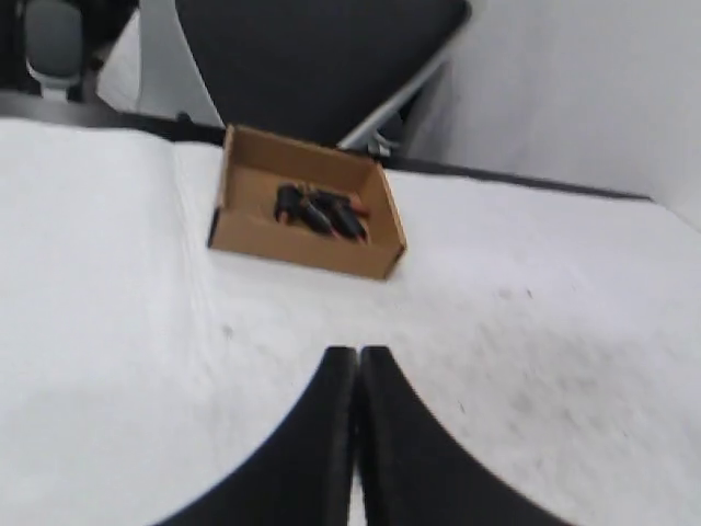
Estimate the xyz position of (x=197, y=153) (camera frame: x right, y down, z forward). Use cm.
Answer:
(-14.9, -8.3, 52.4)

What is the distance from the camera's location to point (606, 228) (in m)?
0.721

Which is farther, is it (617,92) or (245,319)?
(617,92)

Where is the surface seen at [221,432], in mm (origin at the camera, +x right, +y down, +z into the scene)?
(-68, 101, 285)

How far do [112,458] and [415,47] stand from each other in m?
0.728

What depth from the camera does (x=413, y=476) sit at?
0.069 metres

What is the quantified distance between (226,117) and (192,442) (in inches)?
23.02

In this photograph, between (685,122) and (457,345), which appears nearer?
(457,345)

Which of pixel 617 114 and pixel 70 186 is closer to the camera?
pixel 70 186

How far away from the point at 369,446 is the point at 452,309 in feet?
1.214

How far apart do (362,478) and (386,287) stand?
13.46 inches

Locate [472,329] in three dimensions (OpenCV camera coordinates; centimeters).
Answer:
(9.8, 7.2, 43.6)

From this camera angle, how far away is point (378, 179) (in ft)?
1.733

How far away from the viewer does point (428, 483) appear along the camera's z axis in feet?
0.222

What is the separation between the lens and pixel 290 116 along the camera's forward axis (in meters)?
0.825

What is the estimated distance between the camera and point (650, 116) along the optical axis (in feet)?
3.120

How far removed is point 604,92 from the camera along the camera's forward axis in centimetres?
104.2

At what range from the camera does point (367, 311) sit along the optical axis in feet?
1.343

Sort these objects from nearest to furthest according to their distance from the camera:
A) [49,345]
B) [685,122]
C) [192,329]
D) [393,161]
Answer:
[49,345]
[192,329]
[393,161]
[685,122]

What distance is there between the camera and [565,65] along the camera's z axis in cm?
113.1

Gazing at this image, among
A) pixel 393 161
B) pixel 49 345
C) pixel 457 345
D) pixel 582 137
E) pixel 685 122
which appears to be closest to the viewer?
pixel 49 345

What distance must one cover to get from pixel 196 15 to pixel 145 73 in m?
0.119

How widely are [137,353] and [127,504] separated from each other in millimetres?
89
